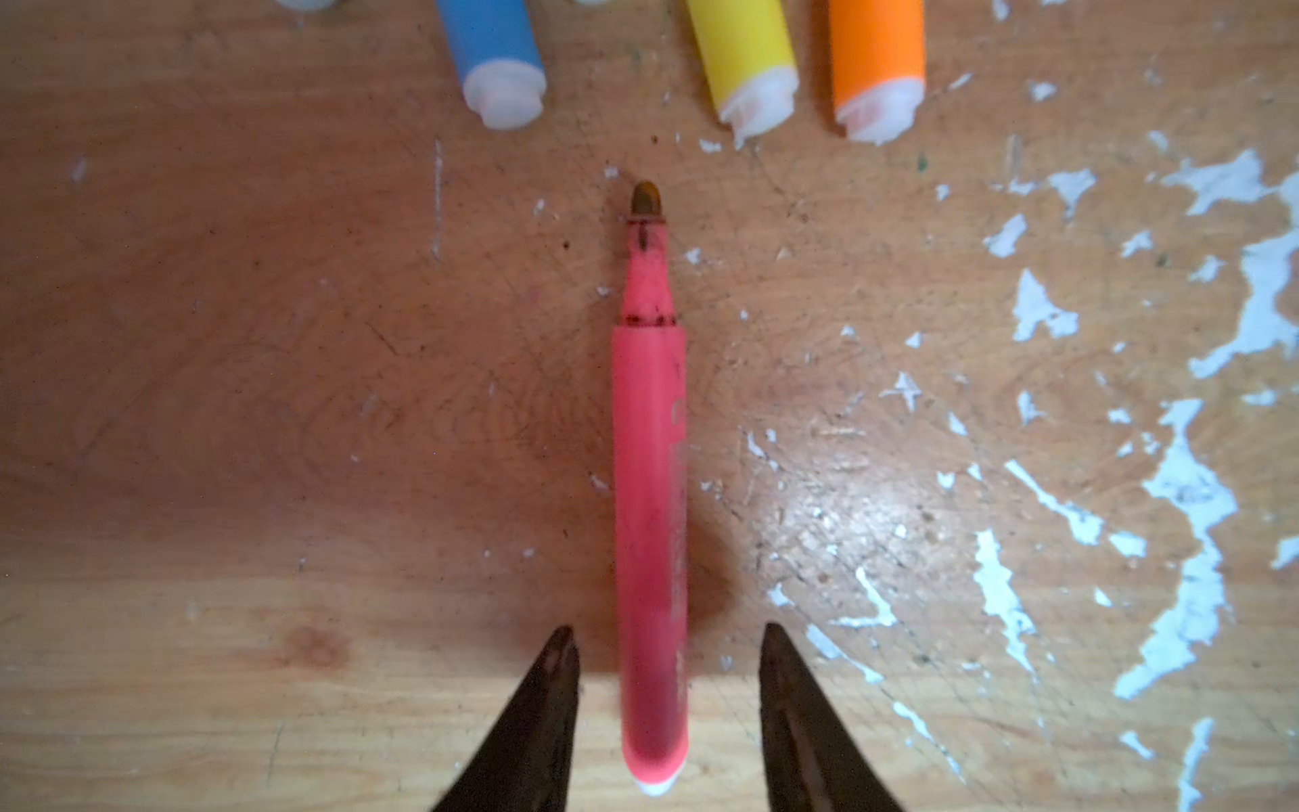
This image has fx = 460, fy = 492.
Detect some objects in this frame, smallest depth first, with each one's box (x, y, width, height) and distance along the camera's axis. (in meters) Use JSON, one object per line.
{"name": "blue marker", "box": [438, 0, 109, 130], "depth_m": 0.079}
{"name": "yellow marker", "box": [687, 0, 112, 141], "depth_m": 0.080}
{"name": "orange marker", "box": [829, 0, 97, 145], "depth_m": 0.080}
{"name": "red marker", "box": [613, 182, 75, 613], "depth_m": 0.087}

